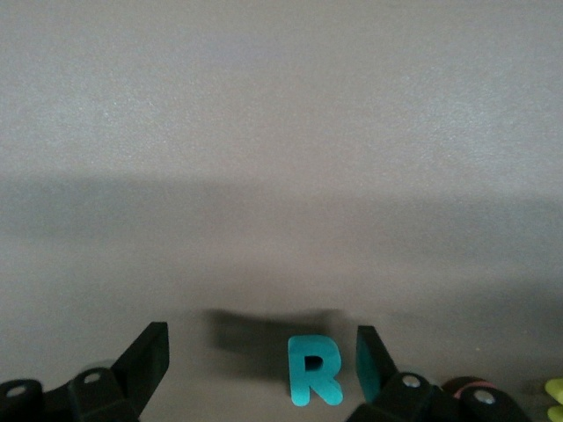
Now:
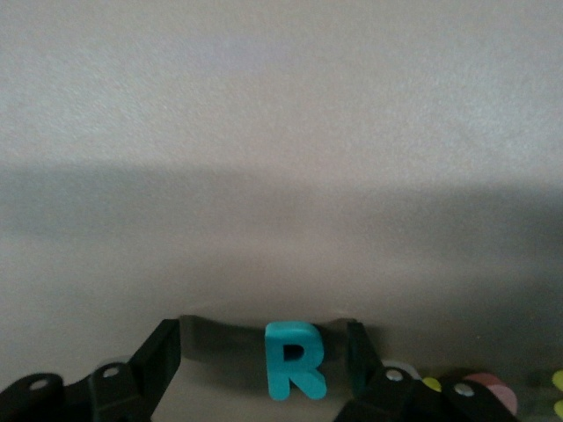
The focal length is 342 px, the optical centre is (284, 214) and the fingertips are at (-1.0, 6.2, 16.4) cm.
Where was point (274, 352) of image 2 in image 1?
[296, 362]
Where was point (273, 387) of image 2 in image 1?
[295, 393]
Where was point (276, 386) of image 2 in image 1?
[298, 393]
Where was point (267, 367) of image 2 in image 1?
[290, 376]
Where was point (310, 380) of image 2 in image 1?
[329, 388]
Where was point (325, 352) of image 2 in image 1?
[341, 363]
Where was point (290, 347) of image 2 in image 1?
[310, 358]
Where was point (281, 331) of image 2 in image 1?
[302, 344]
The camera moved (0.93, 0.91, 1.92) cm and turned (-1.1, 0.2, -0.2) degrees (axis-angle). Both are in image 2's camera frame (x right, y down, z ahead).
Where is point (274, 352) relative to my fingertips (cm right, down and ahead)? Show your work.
In image 1: (296, 362)
Lens distortion: small
Without the rotation = (296, 362) rotated by (1.1, -0.2, 0.2) degrees = (294, 354)
Disparity in x = 294 - 274 = 20 px
Pixels from centre = 294 - 284 = 10 px
Depth = (focal length * move right - pixels from centre * move ahead) / disparity = (342 * 0.93 - 10 * 1.92) / 20 = (318.06 - 19.2) / 20 = 298.86 / 20 = 14.9 cm
Right of the camera = (x - centre x) * depth / focal length = (274 - 284) * 14.9 / 342 = -0.4 cm
Down from the camera = (y - centre y) * depth / focal length = (352 - 214) * 14.9 / 342 = 6.0 cm
Offset = (right, down, depth) - fingertips = (-0.4, 6.0, 14.9) - (-1.0, 6.2, 16.4) = (0.6, -0.2, -1.5) cm
Would the fingertips close on that exact spot? yes
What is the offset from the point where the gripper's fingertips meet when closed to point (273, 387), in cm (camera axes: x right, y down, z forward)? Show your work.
In image 1: (295, 393)
Lens distortion: small
Without the rotation = (295, 393) rotated by (1.1, -0.2, 0.2) degrees = (293, 385)
Disparity in x = 293 - 273 = 20 px
Pixels from centre = 293 - 284 = 9 px
Depth = (focal length * move right - pixels from centre * move ahead) / disparity = (342 * 0.93 - 9 * 1.92) / 20 = (318.06 - 17.28) / 20 = 300.78 / 20 = 15.0 cm
Right of the camera = (x - centre x) * depth / focal length = (273 - 284) * 15.0 / 342 = -0.5 cm
Down from the camera = (y - centre y) * depth / focal length = (387 - 214) * 15.0 / 342 = 7.6 cm
Offset = (right, down, depth) - fingertips = (-0.5, 7.6, 15.0) - (-1.0, 6.2, 16.4) = (0.5, 1.4, -1.4) cm
Would the fingertips close on that exact spot? maybe
